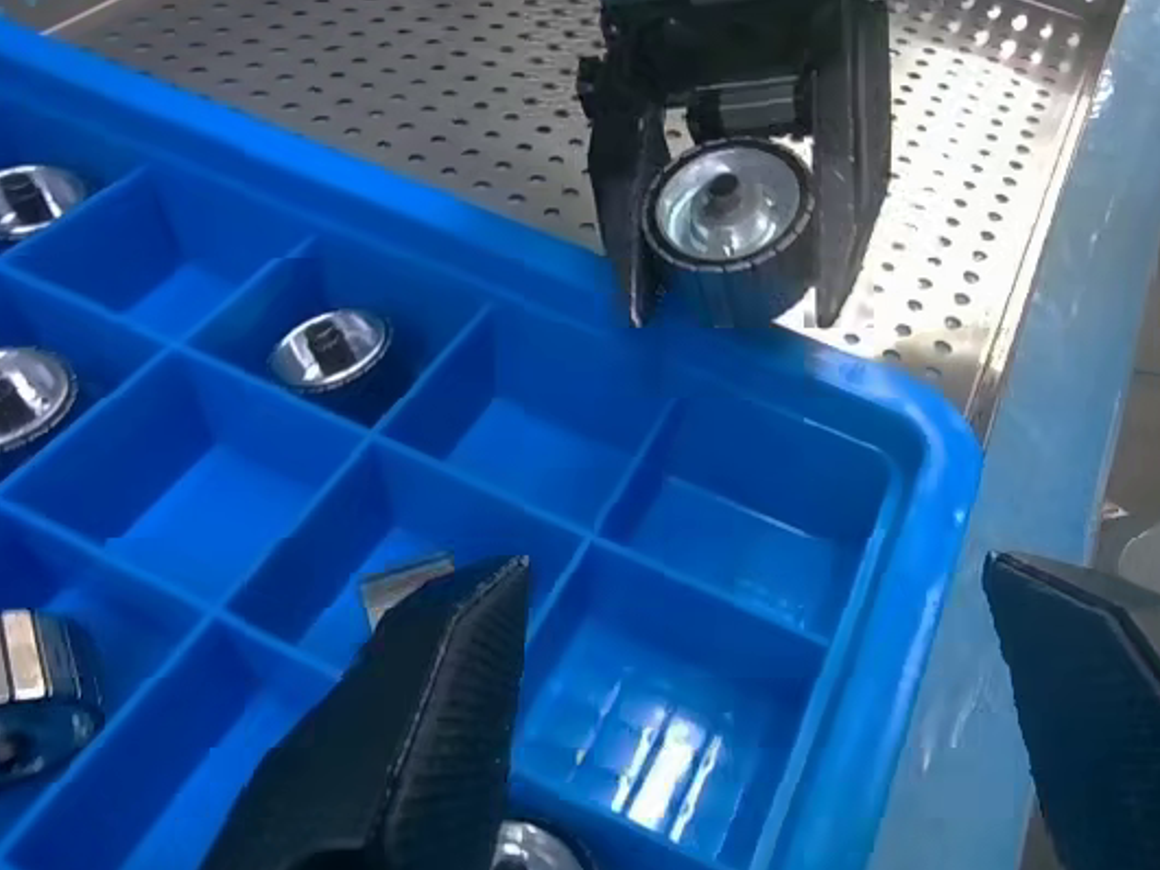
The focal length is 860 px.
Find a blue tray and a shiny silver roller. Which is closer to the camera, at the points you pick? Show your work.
Blue tray: pixel (739, 503), depth ~ 23.4 cm
Shiny silver roller: pixel (31, 676), depth ~ 16.5 cm
Comparison: 16.5 < 23.4
Closer: shiny silver roller
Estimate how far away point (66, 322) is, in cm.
21.7
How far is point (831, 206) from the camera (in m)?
0.181
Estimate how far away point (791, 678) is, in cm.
19.1
